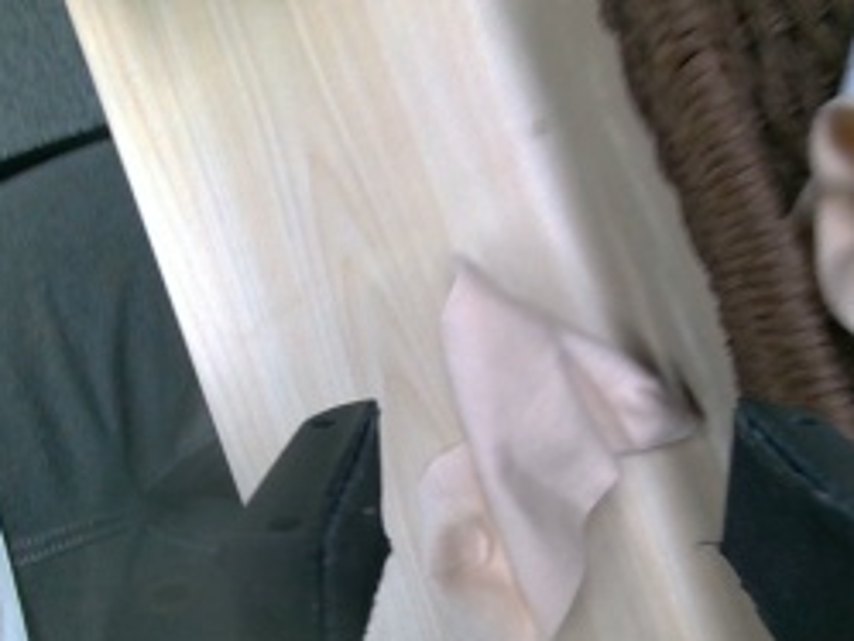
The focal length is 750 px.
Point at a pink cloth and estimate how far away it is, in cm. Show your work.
Position in the image: (564, 406)
Edge pixels: (428, 567), (583, 337)
Span in the image = √((583 − 428)² + (567 − 337)²) = 277 px
Actual span ≈ 9.9 cm
Depth = focal length × actual span / span in the image = 750 × 9.9 / 277 = 26.8 cm
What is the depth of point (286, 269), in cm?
27.3
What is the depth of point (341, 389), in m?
0.272
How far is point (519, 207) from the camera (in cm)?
26.0
